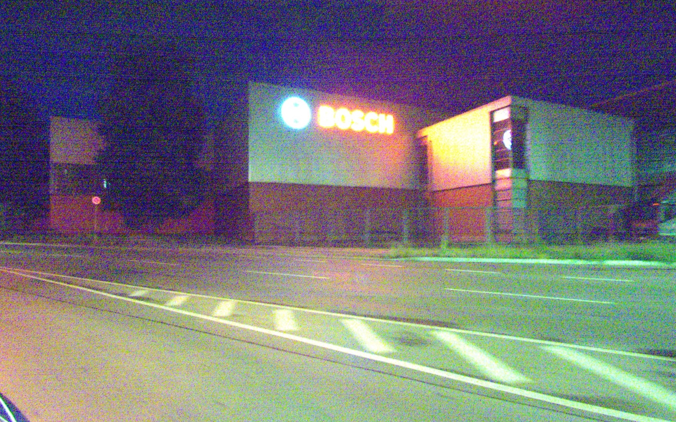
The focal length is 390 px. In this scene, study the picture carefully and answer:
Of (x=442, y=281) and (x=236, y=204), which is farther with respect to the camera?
(x=236, y=204)

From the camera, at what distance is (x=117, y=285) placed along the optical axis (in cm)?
940

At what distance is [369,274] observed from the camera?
36.6ft

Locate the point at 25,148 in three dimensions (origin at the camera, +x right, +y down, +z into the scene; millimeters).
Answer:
(-34778, -6747, 42507)

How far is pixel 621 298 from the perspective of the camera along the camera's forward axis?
24.8 ft

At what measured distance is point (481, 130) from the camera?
2860 centimetres

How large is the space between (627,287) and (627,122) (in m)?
29.8

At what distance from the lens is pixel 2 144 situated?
1567 inches

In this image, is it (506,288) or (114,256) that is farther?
(114,256)

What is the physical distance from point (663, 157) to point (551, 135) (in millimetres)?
9681

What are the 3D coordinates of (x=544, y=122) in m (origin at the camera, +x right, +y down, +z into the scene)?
(14.23, -5.96, 27.97)

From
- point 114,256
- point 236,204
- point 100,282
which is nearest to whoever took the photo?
point 100,282

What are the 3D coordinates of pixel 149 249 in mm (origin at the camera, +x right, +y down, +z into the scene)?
(-10699, 2096, 21901)

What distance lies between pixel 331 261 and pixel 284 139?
16765 millimetres

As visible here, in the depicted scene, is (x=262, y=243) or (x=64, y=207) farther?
(x=64, y=207)

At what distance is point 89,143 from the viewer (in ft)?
123

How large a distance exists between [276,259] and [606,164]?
1088 inches

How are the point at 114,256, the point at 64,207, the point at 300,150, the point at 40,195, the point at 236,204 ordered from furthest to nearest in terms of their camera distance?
the point at 40,195, the point at 64,207, the point at 236,204, the point at 300,150, the point at 114,256

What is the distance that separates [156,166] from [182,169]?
2.09m

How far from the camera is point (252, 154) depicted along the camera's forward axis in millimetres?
28625

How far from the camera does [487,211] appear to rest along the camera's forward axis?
28076 millimetres

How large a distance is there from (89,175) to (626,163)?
4724 cm

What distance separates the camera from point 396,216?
1344 inches
